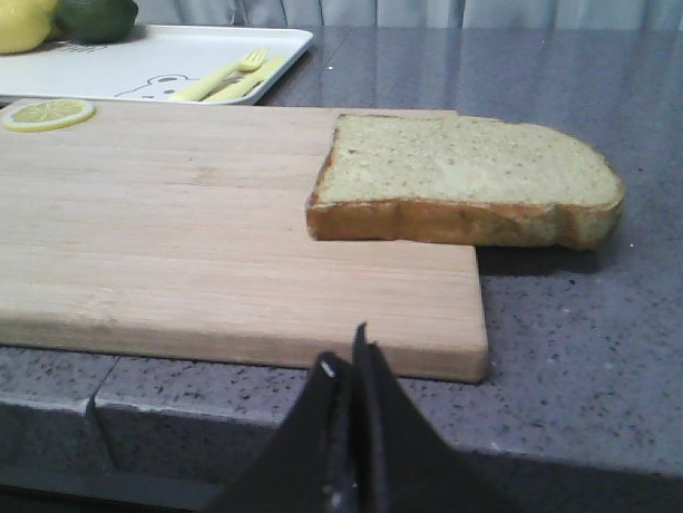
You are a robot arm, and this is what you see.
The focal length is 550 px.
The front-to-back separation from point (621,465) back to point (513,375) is three centimetres.
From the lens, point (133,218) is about twenty-six centimetres away.
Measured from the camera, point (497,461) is seventeen centimetres away.
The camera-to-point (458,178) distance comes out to twenty-six centimetres.
